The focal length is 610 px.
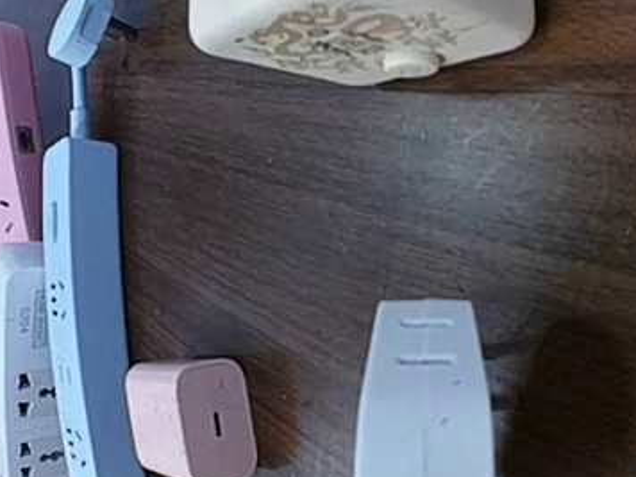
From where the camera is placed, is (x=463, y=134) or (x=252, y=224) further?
(x=252, y=224)

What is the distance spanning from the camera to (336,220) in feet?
0.55

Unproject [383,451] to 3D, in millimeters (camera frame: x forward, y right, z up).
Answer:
(70, 7, -26)

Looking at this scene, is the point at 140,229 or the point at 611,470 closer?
the point at 611,470

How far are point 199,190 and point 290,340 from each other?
0.07 metres

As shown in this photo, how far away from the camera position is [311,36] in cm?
11.4

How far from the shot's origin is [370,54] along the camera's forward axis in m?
0.12

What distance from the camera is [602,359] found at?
0.11 metres

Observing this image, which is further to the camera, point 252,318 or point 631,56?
point 252,318

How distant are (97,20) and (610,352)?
24.0cm

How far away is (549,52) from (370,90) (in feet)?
0.17

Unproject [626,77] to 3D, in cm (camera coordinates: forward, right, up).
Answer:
(10.6, 6.0, 3.2)

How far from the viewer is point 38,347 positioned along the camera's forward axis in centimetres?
30.2

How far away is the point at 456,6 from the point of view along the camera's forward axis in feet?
0.32

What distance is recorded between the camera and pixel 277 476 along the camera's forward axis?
7.57 inches

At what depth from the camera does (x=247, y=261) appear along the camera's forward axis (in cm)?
20.0

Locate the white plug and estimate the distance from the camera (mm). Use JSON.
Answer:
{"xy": [426, 429], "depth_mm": 71}

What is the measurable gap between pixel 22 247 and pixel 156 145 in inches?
4.34
